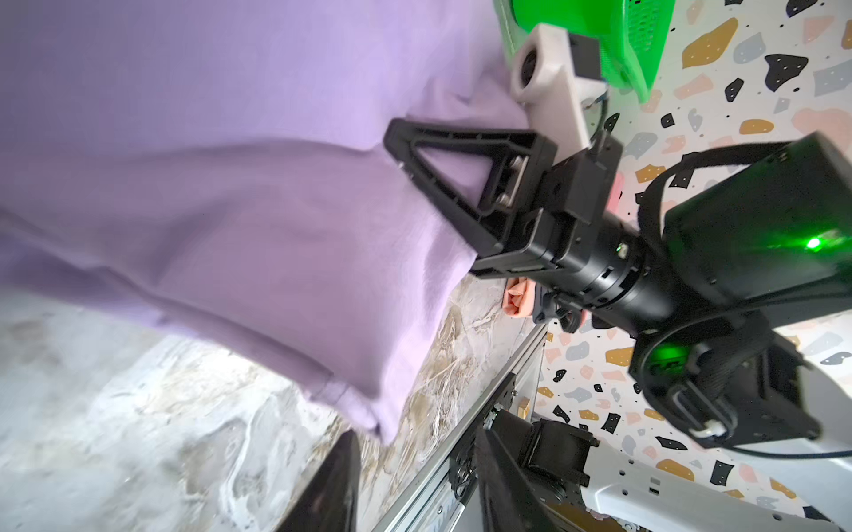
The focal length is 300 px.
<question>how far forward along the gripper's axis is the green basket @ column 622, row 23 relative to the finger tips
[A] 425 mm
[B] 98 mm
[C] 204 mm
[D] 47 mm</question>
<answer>C</answer>
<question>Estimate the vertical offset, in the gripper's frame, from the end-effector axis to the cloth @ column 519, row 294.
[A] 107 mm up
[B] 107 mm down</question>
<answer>B</answer>
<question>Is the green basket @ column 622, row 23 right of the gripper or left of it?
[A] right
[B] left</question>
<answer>A</answer>
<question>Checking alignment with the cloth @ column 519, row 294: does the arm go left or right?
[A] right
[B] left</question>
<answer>A</answer>
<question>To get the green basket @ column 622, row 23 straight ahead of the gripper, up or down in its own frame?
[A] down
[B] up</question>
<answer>B</answer>
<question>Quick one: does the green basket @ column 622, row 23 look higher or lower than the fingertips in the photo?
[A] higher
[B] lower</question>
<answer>A</answer>
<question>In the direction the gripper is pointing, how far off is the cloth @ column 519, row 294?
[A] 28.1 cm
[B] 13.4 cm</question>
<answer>A</answer>
